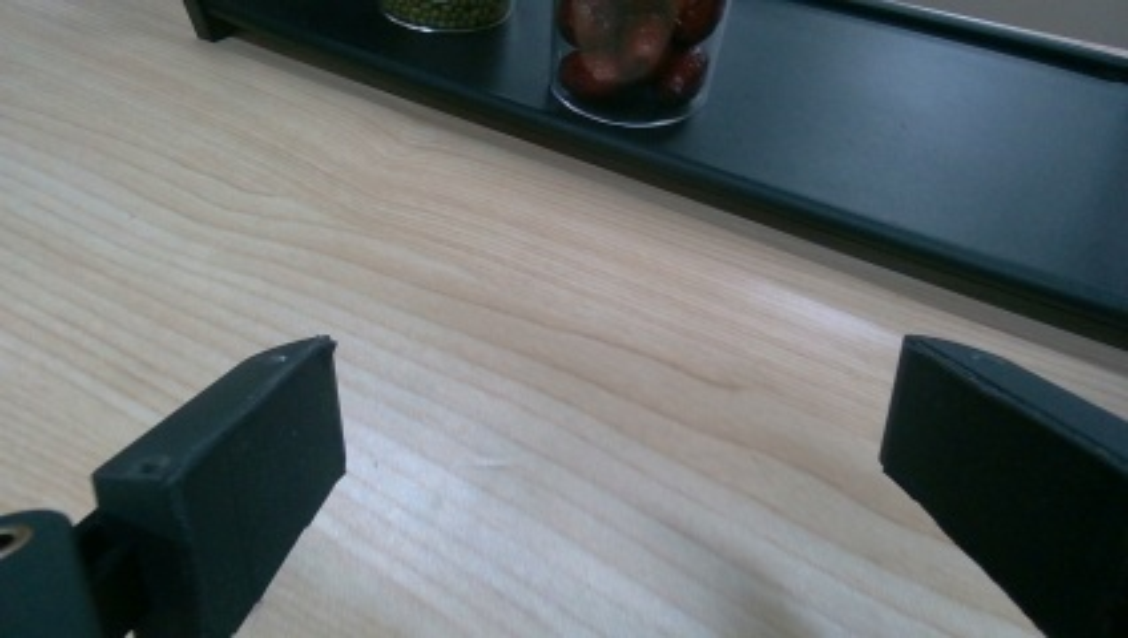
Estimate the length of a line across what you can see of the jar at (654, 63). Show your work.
Physical size ≈ 5.9 cm
Edges: (554, 63), (714, 63)
Apparent size = 714 − 554 = 160 px
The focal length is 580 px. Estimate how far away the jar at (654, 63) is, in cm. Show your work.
Depth = focal length × physical size / apparent size = 580 × 5.9 / 160 = 21.4 cm
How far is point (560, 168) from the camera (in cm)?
20.9
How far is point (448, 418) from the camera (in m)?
0.14
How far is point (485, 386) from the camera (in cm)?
14.4
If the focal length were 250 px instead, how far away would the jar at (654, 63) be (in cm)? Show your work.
Depth = focal length × physical size / apparent size = 250 × 5.9 / 160 = 9.2 cm
